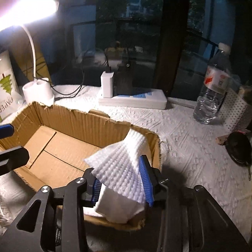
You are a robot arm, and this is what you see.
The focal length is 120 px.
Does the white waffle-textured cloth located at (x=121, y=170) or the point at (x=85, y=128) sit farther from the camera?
point at (x=85, y=128)
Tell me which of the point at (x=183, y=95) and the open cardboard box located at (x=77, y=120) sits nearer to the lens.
open cardboard box located at (x=77, y=120)
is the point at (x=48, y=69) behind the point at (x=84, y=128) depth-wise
Yes.
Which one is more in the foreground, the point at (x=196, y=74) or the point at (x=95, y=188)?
point at (x=95, y=188)
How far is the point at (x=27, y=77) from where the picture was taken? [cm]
33.4
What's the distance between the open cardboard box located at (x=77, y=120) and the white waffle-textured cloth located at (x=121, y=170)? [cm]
12.7
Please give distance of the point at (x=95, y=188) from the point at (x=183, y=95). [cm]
43.4
